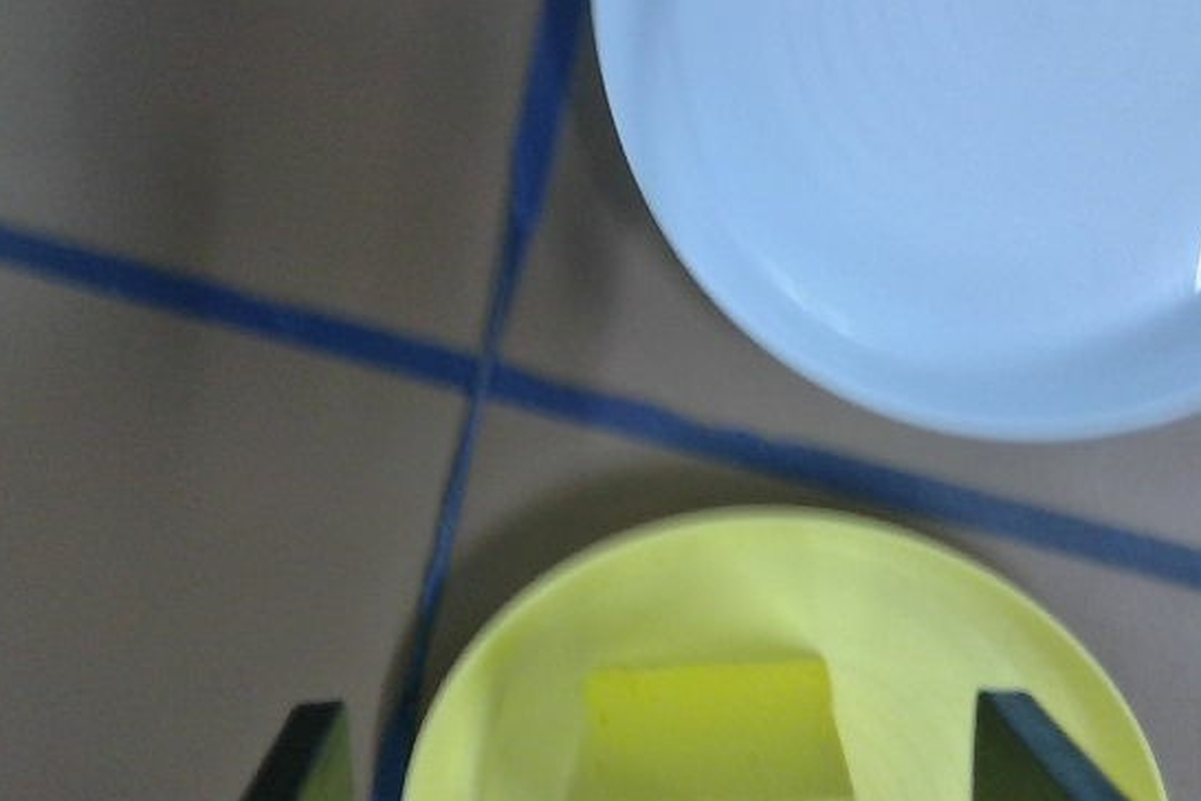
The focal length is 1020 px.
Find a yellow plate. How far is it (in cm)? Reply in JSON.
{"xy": [511, 705], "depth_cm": 27.6}
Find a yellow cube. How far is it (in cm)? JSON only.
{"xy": [713, 731], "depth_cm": 25.0}
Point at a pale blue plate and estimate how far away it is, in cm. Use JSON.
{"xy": [924, 108], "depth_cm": 23.9}
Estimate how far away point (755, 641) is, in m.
0.268
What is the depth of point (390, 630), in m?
0.281
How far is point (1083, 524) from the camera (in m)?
0.259
